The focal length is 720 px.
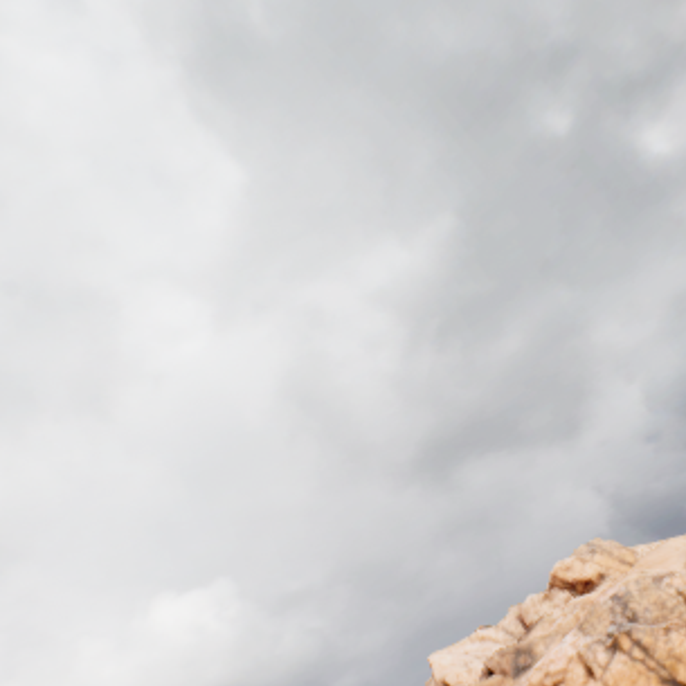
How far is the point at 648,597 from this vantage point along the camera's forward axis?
63.0 meters

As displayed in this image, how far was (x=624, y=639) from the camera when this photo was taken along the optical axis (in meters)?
59.7

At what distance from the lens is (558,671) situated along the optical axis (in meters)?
60.9

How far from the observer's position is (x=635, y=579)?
214 feet

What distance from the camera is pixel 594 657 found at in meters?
60.1

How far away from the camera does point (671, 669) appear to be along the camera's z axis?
57.1 meters
